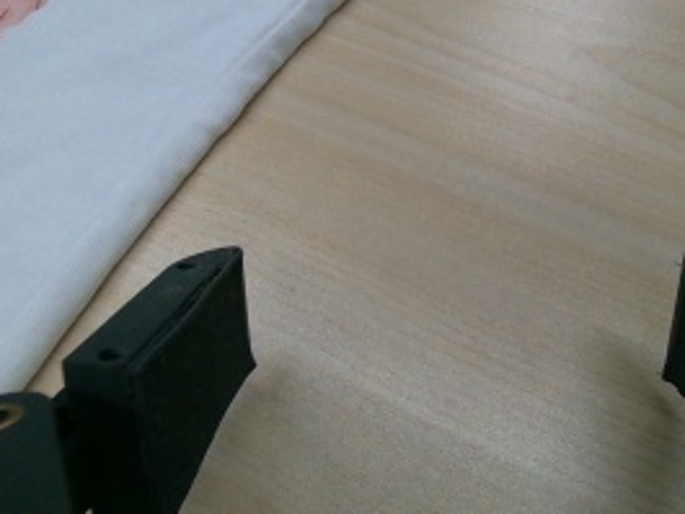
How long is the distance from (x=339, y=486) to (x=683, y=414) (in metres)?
0.066

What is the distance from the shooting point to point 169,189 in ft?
0.442

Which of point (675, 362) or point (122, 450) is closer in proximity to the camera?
point (122, 450)

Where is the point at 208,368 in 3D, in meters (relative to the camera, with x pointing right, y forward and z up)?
(-0.017, 0.077, -0.015)

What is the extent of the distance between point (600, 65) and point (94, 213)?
0.134 metres

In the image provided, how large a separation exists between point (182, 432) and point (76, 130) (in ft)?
0.328

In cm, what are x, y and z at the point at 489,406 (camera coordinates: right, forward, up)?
(2.8, 10.5, -2.8)

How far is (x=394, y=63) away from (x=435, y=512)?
4.44 inches

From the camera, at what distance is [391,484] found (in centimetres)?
10.0

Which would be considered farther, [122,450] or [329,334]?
[329,334]

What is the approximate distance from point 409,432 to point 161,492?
50 millimetres

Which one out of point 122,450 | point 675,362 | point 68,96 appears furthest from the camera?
point 68,96

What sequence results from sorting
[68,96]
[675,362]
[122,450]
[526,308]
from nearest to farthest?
[122,450] < [675,362] < [526,308] < [68,96]

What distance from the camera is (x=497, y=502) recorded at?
0.317 ft

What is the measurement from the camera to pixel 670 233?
120mm

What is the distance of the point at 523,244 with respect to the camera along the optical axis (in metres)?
0.122

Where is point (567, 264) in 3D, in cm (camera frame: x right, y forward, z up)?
(4.9, 11.9, -0.2)

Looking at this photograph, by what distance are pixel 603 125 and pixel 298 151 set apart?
78 millimetres

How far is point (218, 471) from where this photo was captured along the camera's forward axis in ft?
0.339

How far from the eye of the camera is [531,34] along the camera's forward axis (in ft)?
0.510

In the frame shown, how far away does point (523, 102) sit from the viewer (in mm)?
143

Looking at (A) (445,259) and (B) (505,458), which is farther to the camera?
(A) (445,259)

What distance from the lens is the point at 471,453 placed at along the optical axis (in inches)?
3.98
